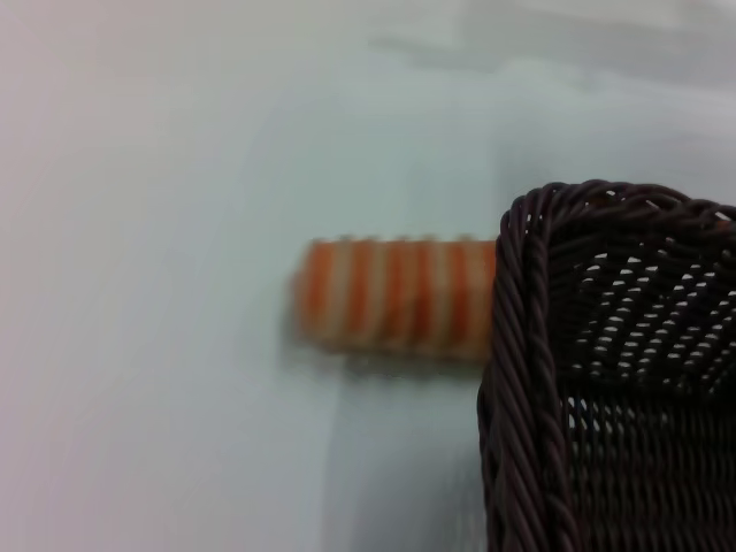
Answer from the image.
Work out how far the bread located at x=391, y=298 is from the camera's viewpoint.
31.7 centimeters.
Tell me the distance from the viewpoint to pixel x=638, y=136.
42.3 centimeters.
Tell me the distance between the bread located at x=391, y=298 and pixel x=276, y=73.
18.7 centimeters.
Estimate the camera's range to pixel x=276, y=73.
43.0 centimeters.
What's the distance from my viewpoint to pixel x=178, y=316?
33.9 centimeters.
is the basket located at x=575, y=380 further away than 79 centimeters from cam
No.
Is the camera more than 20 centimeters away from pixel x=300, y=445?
Yes.
